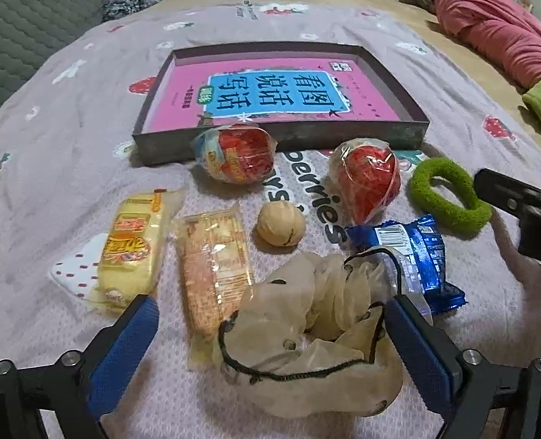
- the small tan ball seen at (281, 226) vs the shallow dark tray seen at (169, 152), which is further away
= shallow dark tray
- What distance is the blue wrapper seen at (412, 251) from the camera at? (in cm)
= 16.1
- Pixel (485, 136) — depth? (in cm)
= 28.8
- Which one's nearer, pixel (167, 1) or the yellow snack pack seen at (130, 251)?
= yellow snack pack seen at (130, 251)
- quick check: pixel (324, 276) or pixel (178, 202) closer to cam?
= pixel (324, 276)
